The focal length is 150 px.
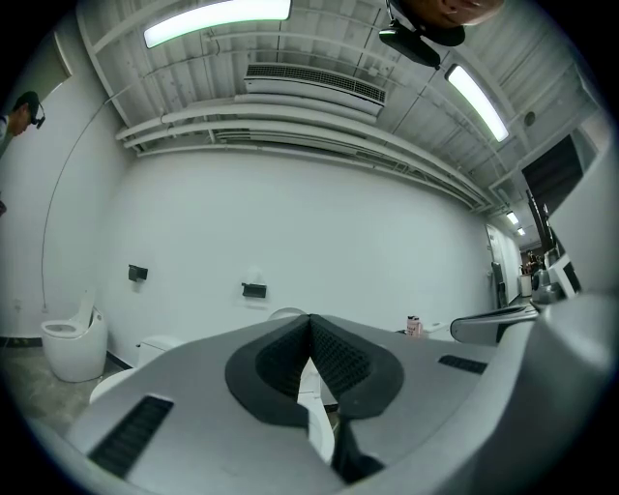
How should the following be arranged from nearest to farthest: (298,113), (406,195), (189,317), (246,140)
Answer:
(189,317), (298,113), (246,140), (406,195)

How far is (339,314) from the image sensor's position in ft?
3.541

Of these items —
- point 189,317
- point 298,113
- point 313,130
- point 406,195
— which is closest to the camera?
point 189,317

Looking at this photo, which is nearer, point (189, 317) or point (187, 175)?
point (189, 317)

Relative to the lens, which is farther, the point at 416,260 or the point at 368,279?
the point at 416,260

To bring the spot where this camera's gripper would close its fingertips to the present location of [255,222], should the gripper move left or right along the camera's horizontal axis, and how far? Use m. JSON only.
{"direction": "left", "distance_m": 0.450}

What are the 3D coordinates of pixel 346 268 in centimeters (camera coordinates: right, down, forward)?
(33.2, 19.4, 120.9)

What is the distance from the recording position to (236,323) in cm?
93.4

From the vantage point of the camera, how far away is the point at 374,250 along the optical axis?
1.311 metres

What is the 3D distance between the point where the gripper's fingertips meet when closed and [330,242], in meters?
1.164

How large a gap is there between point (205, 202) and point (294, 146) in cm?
111.4

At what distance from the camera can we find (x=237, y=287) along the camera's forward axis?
101.5 cm

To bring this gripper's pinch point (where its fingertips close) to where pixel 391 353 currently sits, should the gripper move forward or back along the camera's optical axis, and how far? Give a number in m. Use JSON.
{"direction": "back", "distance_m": 0.059}

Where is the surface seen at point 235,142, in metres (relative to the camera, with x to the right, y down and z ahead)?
(-0.819, -1.173, 1.350)

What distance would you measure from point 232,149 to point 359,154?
151.5cm

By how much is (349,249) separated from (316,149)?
3.941 ft

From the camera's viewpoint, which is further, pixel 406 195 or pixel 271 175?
pixel 406 195

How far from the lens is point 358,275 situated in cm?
120.9

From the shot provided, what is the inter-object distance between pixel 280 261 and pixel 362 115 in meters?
1.548

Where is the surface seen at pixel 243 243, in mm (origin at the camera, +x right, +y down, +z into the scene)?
(-523, -20, 1123)

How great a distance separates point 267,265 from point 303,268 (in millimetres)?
282

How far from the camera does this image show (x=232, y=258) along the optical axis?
1072 millimetres

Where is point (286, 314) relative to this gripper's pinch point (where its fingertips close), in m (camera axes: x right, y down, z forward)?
(-0.139, 0.380, 0.745)

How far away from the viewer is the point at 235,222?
1.161 meters

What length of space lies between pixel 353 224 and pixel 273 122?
1261 mm

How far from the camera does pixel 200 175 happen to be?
124.4cm

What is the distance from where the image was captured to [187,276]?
0.961m
